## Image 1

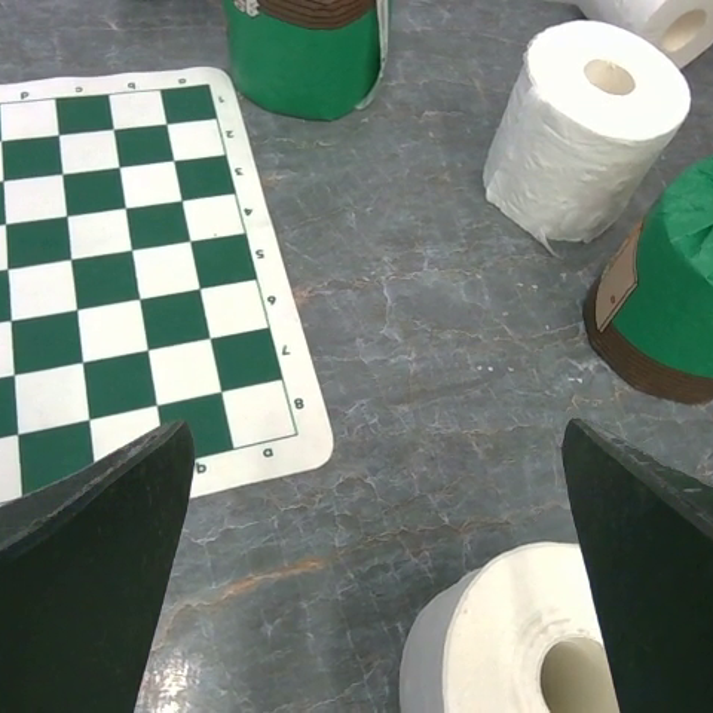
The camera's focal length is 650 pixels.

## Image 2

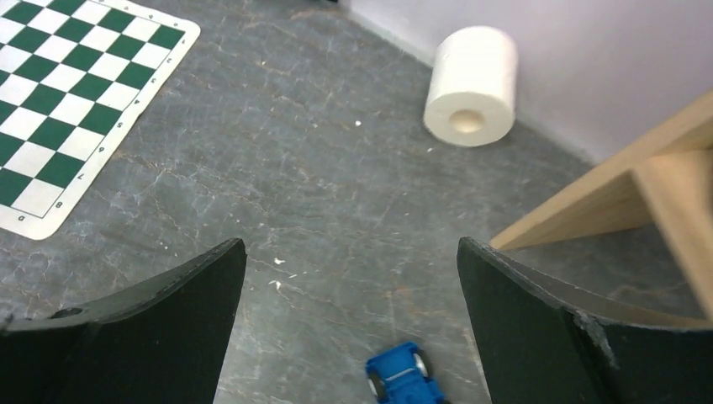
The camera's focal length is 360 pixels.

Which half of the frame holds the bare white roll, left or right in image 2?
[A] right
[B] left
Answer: [A] right
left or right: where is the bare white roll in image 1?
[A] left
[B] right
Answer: [B] right
